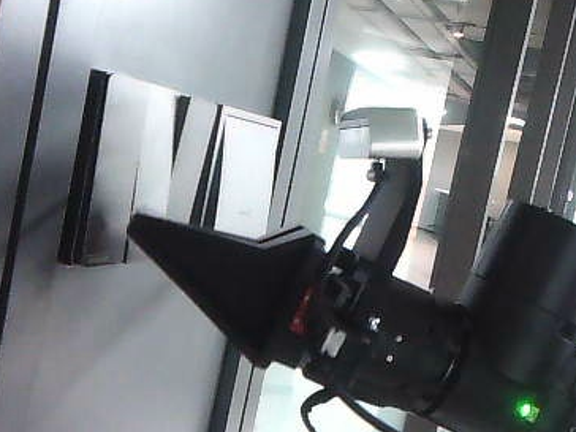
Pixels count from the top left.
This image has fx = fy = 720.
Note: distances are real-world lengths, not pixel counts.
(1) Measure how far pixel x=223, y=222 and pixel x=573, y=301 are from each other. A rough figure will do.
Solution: 213 mm.
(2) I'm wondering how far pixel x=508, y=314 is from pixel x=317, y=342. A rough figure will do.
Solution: 89 mm.
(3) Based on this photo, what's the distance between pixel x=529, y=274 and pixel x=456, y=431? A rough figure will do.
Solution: 79 mm.
